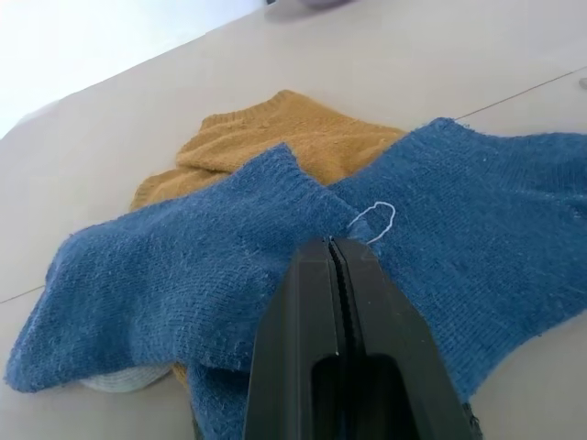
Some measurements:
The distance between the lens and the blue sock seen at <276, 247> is 10.8 centimetres.
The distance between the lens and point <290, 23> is 35.1 centimetres.
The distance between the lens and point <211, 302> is 9.4 centimetres.
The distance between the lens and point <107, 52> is 55.1 centimetres.
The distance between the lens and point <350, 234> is 10.8 centimetres.
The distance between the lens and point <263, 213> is 11.6 centimetres.
